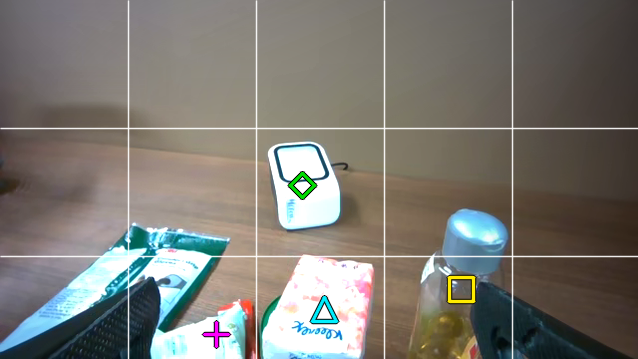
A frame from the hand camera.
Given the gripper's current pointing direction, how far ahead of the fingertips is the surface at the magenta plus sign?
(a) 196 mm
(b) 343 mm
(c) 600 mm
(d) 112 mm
d
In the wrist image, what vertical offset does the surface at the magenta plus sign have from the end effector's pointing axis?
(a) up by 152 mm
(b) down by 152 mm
b
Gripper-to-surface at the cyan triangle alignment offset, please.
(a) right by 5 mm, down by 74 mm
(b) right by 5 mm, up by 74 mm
a
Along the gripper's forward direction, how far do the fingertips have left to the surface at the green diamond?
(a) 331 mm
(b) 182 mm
a
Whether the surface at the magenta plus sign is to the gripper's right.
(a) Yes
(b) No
b
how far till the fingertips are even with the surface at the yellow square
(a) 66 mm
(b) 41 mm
a
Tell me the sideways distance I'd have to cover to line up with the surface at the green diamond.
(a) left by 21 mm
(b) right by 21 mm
a
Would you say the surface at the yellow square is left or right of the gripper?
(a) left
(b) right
b
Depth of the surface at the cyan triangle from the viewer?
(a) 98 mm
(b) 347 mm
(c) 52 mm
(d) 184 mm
d
